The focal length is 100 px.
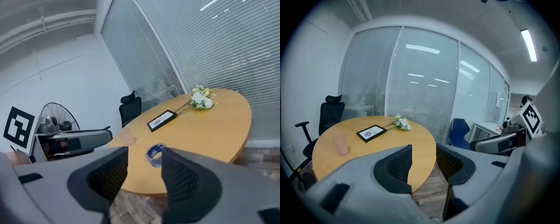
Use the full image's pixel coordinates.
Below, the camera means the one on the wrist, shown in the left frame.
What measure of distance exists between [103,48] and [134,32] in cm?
94.2

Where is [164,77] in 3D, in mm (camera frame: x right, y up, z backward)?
(295, 407, -1145)

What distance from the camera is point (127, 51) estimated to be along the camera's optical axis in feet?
4.505

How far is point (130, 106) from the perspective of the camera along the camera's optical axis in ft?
5.514

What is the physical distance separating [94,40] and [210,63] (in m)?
2.083

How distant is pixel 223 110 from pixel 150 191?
47.8cm

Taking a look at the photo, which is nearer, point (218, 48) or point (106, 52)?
point (218, 48)

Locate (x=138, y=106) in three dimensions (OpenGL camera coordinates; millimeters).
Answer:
(-27, 83, -1588)

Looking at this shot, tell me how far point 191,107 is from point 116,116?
4.730 ft

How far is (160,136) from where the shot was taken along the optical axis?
0.547 metres

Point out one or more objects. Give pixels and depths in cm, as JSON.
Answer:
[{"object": "tape", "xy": [154, 153], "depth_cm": 40.5}]

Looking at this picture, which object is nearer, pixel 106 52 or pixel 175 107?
pixel 175 107

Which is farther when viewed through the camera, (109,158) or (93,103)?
(93,103)

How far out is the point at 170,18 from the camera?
0.676 m

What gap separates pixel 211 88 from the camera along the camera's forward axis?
0.737 meters

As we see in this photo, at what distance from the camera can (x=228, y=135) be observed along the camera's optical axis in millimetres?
295

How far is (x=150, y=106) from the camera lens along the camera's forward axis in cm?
169.6

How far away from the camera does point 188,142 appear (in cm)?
39.0
